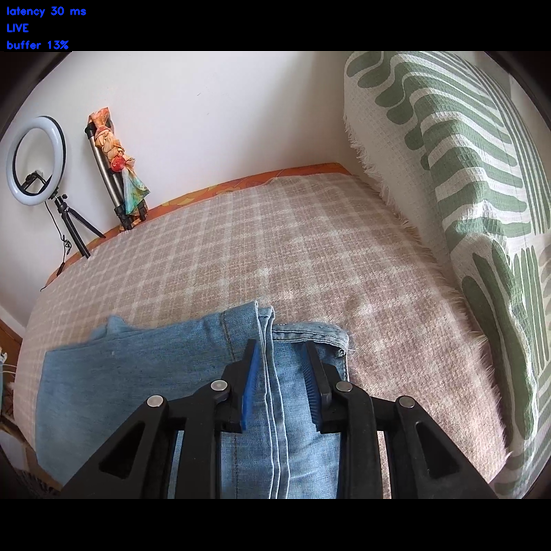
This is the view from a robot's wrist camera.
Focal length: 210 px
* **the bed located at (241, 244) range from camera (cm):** 28.7
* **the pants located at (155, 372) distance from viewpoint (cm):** 15.3
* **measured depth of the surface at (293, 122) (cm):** 35.6
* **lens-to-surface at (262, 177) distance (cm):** 43.3
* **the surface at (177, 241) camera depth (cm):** 32.4
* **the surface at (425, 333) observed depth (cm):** 16.8
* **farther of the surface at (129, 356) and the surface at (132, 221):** surface at (132, 221)
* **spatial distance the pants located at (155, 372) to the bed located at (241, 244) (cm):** 19.8
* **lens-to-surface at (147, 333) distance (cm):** 17.5
